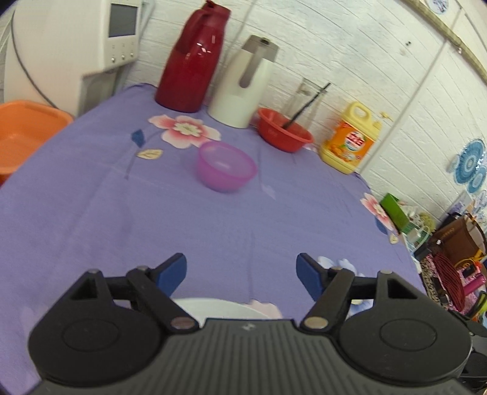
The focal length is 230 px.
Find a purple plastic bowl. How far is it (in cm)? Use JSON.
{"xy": [232, 163], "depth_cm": 39.4}
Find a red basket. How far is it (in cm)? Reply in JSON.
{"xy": [289, 140], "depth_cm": 57.7}
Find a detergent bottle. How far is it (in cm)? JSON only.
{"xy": [355, 133], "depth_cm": 64.2}
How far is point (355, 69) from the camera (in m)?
0.602
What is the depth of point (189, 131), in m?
0.454
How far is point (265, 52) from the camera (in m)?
0.467
